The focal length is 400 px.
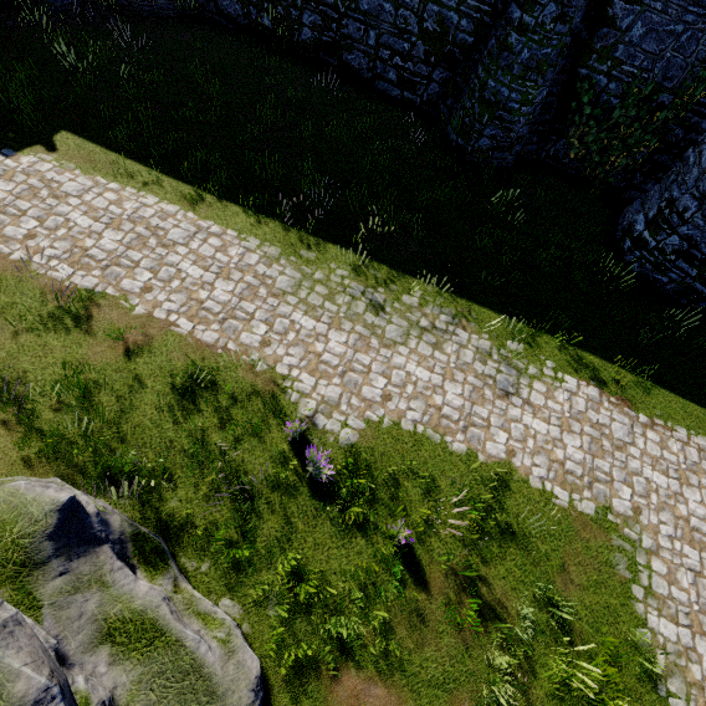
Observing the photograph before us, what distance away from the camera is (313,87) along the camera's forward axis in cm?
1349

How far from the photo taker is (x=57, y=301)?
7.84 meters

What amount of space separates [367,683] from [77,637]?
12.9 ft

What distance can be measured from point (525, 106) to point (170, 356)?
40.2 ft

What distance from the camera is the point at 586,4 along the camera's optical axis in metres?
10.2

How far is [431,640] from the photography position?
21.0ft

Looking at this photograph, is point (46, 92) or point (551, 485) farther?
point (46, 92)

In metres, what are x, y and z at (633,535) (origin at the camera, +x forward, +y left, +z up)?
(7.80, -5.50, -3.55)

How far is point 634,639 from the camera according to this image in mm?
6775

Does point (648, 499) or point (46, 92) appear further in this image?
point (46, 92)

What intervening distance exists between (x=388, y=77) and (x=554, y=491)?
14414mm

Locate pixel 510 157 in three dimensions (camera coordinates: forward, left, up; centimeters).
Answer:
(1305, -534, 664)

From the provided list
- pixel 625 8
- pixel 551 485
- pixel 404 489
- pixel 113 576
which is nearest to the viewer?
pixel 113 576

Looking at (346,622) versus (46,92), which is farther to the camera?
(46,92)

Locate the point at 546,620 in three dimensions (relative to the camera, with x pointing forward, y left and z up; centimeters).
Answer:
(682, -327, -450)

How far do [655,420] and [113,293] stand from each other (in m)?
12.4

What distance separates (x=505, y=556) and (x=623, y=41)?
46.1 feet

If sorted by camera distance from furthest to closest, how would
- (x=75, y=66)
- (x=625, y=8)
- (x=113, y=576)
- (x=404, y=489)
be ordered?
(x=75, y=66) → (x=625, y=8) → (x=404, y=489) → (x=113, y=576)

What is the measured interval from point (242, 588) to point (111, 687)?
2059 mm

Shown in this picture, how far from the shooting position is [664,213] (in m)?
11.4

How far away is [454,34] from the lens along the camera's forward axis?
12.3 metres

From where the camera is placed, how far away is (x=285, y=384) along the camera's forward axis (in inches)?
315

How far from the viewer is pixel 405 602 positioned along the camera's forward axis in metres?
6.27
